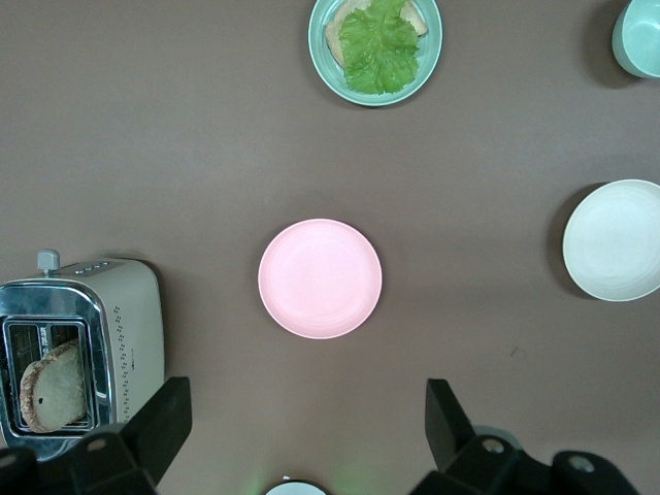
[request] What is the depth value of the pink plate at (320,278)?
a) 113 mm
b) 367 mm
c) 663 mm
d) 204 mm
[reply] c
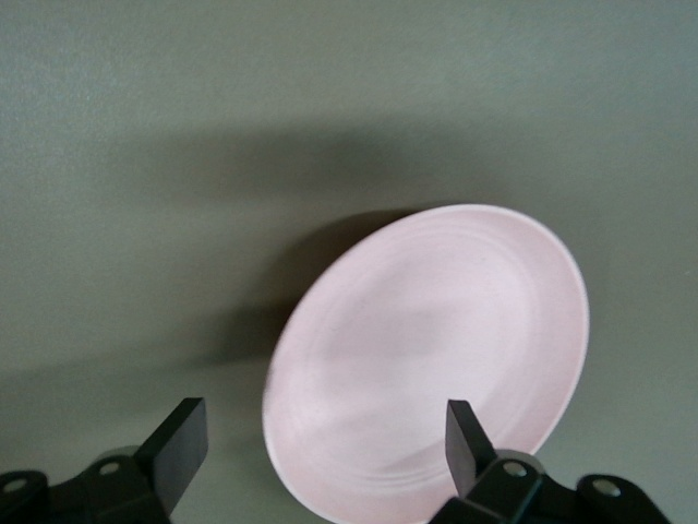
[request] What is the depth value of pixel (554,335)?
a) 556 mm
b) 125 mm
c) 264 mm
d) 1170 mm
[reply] c
